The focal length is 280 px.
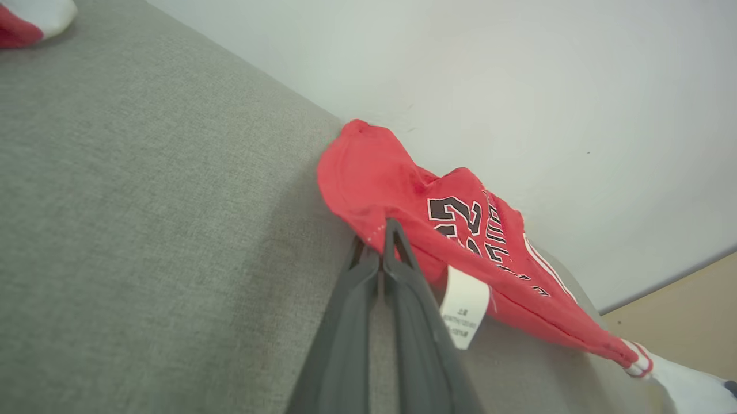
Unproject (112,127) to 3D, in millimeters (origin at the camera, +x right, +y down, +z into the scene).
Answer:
(-149, -52, 154)

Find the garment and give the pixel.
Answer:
(402,190)

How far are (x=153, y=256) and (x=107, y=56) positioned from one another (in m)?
0.170

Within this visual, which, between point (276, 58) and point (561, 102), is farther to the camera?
point (561, 102)

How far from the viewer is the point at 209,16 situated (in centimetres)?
42.1

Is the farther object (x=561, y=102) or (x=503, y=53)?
(x=561, y=102)

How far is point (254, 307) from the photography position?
0.468 feet

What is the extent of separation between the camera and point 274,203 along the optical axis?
0.192 metres

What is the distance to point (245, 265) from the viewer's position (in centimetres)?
15.3

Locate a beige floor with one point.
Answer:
(691, 310)

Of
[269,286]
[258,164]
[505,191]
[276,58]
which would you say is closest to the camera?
[269,286]

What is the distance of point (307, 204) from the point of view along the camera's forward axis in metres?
0.211

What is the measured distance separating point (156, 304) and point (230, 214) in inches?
2.49

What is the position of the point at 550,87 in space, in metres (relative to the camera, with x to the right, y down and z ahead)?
(0.357, -0.259, 0.537)

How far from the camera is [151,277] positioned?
123 mm

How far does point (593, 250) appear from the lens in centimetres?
89.5

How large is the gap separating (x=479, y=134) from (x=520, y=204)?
0.258 metres

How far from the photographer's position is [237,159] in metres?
0.197

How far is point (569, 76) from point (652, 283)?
105.5 cm
